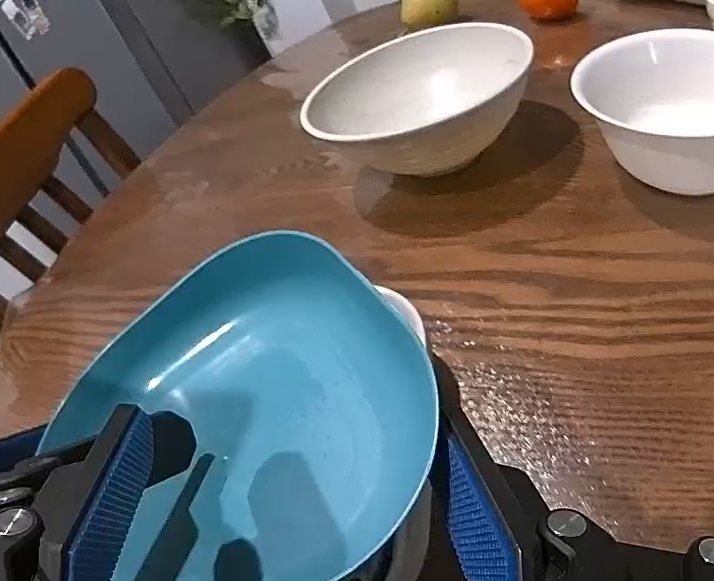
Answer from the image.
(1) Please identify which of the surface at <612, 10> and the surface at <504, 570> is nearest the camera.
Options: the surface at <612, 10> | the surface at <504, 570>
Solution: the surface at <504, 570>
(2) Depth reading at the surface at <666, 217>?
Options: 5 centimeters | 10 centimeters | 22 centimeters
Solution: 22 centimeters
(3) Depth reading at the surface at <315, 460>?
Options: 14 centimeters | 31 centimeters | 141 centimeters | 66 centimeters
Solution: 14 centimeters
